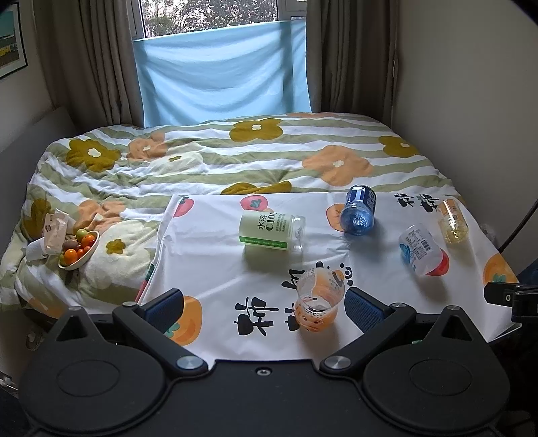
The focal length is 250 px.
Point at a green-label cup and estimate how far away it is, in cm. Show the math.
Location: (272, 230)
Edge pixels: (239, 225), (302, 235)
Size in pixels = sqrt((302 - 239)**2 + (235 - 225)**2) = 64 px
Physical size ~ 10.8 cm
Distance from the camera = focal length * physical size / size in pixels = 250 * 10.8 / 64 = 42.2 cm
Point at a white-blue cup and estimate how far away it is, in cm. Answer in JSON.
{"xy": [420, 254], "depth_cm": 35.7}
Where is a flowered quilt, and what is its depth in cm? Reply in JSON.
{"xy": [235, 158], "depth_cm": 103.0}
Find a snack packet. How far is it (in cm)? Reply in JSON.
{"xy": [55, 232], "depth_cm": 67.1}
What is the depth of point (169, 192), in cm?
91.6
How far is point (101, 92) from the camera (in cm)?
114.4
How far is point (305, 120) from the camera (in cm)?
121.1
